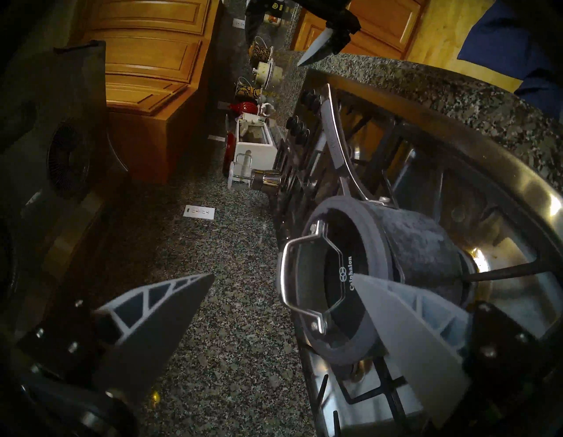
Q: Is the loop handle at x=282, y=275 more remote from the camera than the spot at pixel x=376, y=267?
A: Yes
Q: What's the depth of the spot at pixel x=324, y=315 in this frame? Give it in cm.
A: Roughly 18.7 centimeters
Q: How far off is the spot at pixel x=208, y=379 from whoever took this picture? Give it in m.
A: Roughly 0.416 meters
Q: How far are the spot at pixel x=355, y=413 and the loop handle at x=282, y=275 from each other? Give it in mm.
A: Roughly 280 millimeters
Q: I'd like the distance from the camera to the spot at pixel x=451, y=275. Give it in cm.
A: Roughly 15.4 centimeters
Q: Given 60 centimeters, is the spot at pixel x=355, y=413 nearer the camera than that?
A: Yes
